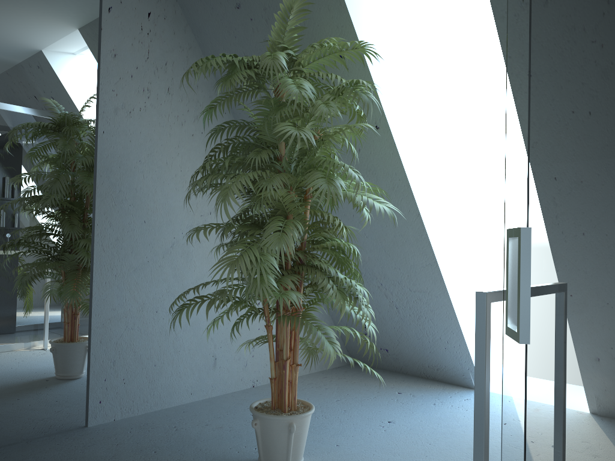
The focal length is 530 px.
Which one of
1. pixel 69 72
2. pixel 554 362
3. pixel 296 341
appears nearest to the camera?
pixel 554 362

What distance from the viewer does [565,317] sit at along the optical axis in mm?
711

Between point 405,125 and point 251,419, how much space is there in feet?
6.00

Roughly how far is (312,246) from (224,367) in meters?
1.49

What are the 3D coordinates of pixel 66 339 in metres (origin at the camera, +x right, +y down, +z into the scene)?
(-1.22, 0.55, 2.69)

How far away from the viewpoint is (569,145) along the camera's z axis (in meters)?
0.72

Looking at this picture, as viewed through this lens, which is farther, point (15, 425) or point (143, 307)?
point (143, 307)

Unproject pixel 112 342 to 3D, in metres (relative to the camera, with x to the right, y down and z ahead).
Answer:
(-1.05, 0.60, 2.85)

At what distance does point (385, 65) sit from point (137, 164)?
57.2 inches

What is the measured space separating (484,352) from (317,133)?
4.02 feet

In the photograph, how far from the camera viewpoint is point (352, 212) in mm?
3351

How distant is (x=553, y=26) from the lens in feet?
2.38

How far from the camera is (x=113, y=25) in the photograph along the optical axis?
2.86 metres

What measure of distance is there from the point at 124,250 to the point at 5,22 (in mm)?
1229

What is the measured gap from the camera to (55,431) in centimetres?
265

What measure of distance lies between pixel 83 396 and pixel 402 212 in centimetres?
200

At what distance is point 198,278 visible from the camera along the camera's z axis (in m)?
3.26

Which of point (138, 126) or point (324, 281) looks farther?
point (138, 126)

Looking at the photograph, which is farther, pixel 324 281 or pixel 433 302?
pixel 433 302

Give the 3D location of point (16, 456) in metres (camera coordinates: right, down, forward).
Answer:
(-1.29, 1.00, 2.36)

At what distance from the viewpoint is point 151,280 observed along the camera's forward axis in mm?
3024

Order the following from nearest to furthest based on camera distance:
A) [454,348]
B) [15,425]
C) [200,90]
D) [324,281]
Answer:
[324,281] → [15,425] → [200,90] → [454,348]

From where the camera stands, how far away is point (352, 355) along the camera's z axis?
434 centimetres
